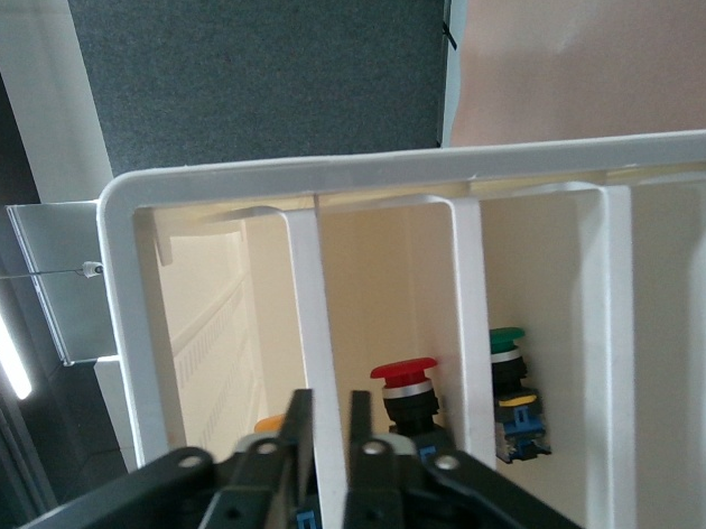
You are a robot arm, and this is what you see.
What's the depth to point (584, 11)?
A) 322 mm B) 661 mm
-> A
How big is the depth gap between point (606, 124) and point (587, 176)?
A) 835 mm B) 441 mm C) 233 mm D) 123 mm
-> D
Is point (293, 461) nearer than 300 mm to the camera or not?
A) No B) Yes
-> B
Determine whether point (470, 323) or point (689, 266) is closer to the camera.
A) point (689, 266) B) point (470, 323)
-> B
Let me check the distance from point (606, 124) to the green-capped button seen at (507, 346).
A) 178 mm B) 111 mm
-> A
